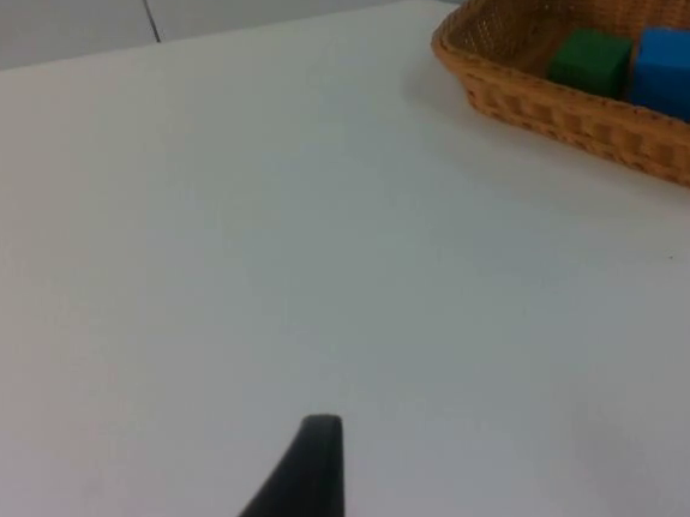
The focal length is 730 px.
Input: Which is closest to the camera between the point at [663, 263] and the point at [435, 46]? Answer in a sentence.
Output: The closer one is the point at [663, 263].
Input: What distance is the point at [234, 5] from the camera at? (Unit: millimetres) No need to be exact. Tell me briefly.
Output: 724 mm or so.
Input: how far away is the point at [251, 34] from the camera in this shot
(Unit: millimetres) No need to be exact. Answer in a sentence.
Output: It's roughly 741 mm from the lens.
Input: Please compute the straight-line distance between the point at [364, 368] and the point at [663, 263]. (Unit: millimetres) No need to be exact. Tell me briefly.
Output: roughly 219 mm
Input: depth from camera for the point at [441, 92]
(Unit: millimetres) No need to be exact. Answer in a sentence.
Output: The point at [441, 92] sits about 651 mm away.
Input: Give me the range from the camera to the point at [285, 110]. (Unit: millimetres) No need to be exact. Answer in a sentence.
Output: The depth is 655 mm.
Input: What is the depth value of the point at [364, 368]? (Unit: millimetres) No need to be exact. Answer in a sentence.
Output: It's 469 mm away.
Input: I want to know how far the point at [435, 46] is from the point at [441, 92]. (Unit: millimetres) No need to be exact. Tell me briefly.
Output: roughly 70 mm
